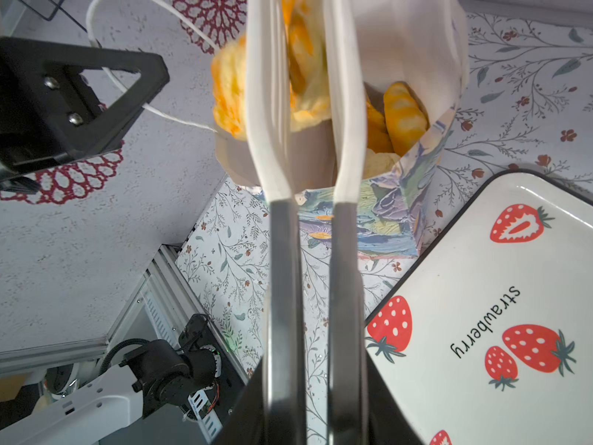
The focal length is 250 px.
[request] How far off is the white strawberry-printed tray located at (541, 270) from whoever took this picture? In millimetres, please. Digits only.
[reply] 276
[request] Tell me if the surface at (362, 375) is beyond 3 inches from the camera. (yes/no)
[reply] No
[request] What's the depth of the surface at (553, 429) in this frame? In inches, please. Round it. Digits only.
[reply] 10
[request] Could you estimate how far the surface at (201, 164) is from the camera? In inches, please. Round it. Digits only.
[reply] 25
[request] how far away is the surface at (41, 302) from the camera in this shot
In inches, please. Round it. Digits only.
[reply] 22
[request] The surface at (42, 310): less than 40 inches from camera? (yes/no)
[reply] Yes
